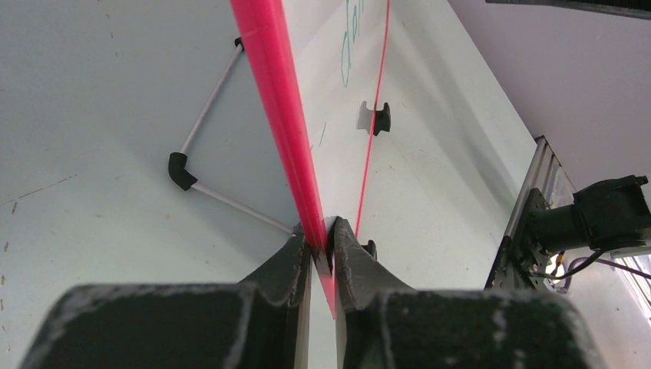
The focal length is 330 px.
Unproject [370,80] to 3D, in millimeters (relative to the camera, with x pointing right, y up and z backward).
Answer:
(48, 118, -373)

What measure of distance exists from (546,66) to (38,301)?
80.6cm

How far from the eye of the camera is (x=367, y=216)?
1.023 ft

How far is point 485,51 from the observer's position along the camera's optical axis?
67.6cm

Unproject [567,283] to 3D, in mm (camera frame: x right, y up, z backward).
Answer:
(377, -155, -514)

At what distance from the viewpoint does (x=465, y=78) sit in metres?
0.565

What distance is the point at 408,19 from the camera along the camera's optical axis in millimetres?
502

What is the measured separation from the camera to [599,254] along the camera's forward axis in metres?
0.424

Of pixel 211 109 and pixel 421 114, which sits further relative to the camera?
pixel 421 114

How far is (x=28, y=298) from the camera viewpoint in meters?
0.156

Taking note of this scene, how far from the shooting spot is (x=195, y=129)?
235 mm

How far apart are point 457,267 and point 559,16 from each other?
0.535 m

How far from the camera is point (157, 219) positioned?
0.202m

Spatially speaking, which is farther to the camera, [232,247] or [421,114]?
[421,114]

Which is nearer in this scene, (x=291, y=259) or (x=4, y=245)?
(x=291, y=259)

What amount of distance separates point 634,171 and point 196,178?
818 millimetres

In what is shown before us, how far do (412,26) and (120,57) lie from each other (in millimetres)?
421

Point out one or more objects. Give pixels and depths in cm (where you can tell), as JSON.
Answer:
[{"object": "whiteboard", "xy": [334, 154], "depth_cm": 30.5}, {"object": "white wire stand", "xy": [211, 99]}]
